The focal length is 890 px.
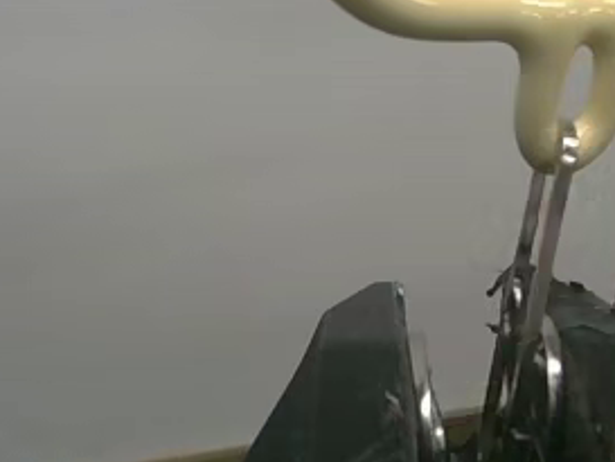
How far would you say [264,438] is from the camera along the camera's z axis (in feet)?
0.240

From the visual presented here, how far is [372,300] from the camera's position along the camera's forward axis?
0.275ft

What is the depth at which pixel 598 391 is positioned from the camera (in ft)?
0.235

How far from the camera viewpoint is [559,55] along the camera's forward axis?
8.2 cm

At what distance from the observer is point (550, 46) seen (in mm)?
81

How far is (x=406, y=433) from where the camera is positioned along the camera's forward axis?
69 millimetres

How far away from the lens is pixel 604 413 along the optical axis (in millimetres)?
69
